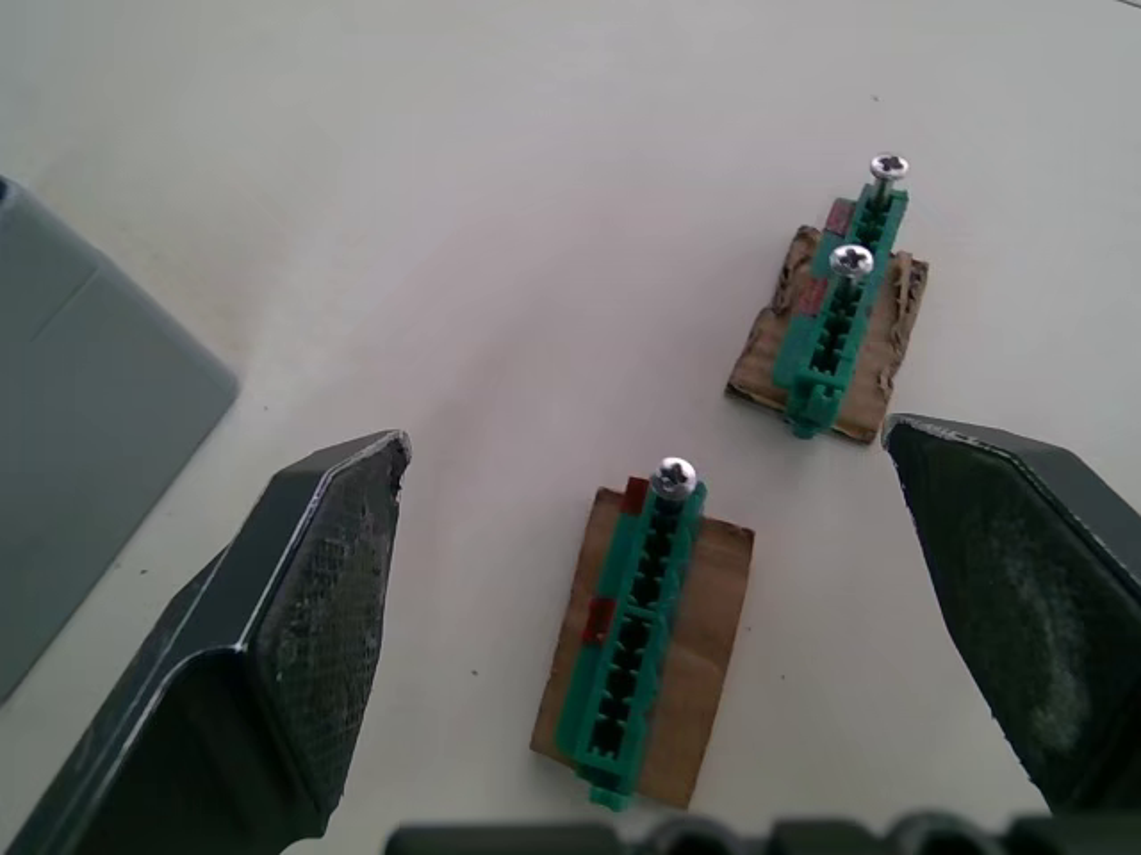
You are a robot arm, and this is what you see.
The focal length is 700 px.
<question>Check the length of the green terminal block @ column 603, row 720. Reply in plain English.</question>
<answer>The estimated length of the green terminal block @ column 603, row 720 is 0.043 meters.</answer>
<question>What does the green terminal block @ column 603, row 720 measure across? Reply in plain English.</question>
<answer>The breadth of the green terminal block @ column 603, row 720 is about 0.012 meters.</answer>
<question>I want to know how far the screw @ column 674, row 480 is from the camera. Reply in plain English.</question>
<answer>Looking through the camera, the screw @ column 674, row 480 is about 0.107 meters away.</answer>
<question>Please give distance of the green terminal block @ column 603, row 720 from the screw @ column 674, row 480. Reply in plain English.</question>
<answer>Between the green terminal block @ column 603, row 720 and the screw @ column 674, row 480, the distance is 0.036 meters.</answer>
